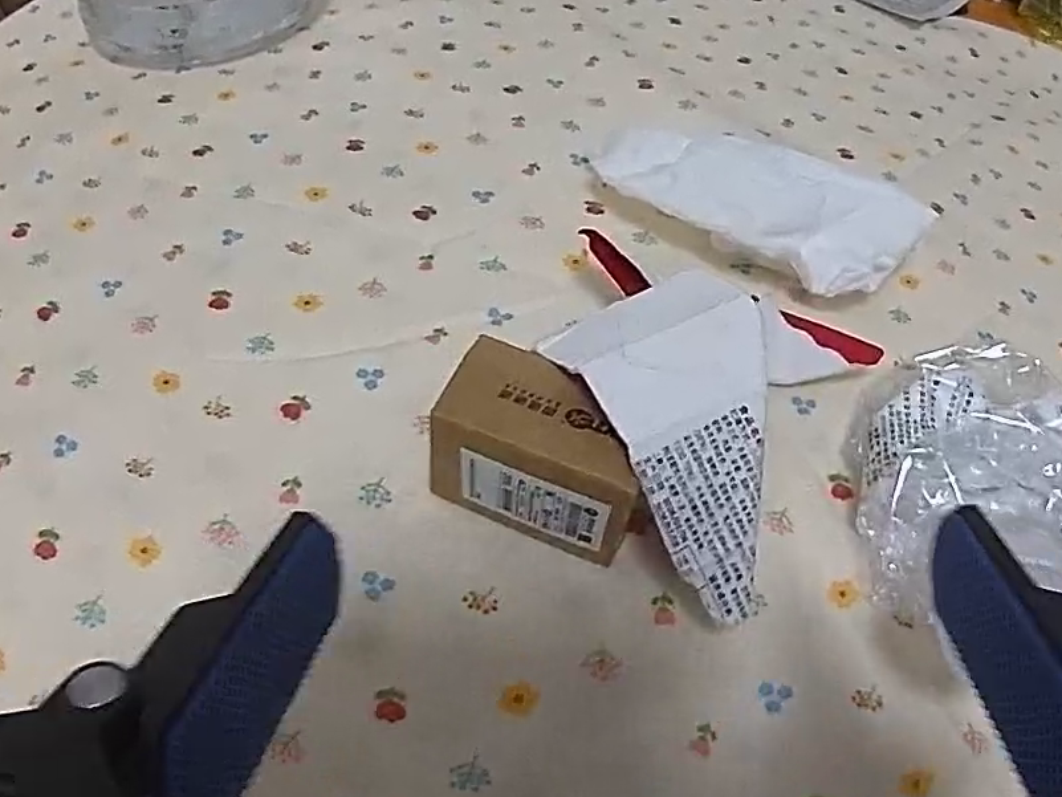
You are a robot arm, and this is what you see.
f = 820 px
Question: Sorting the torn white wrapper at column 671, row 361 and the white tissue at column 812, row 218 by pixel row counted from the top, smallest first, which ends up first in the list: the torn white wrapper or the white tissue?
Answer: the white tissue

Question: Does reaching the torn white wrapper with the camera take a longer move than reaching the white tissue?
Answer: no

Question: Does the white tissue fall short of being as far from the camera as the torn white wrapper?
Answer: no

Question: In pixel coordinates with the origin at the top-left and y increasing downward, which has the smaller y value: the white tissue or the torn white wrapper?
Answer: the white tissue

